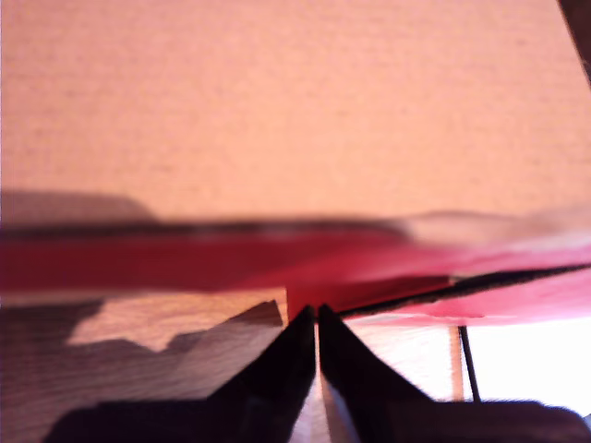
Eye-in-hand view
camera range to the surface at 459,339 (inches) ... 9.4
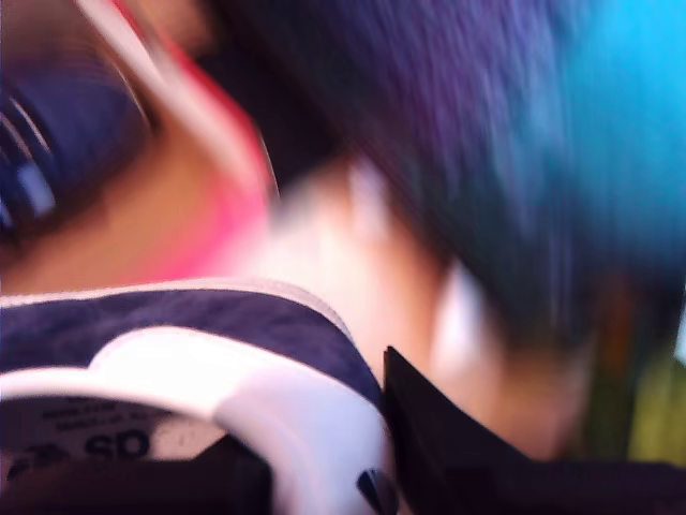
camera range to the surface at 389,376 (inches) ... 4.5
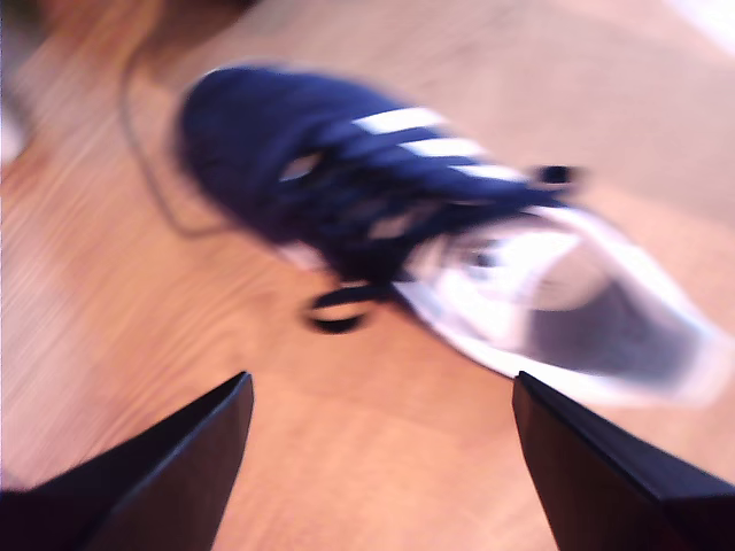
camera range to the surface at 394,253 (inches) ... 8.5
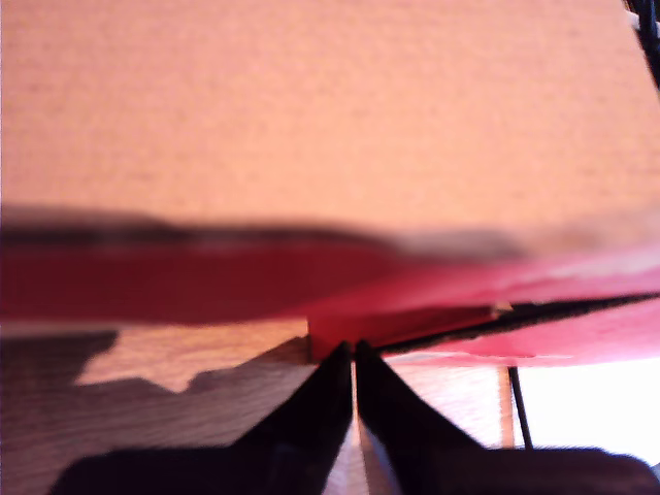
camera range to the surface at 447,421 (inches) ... 3.4
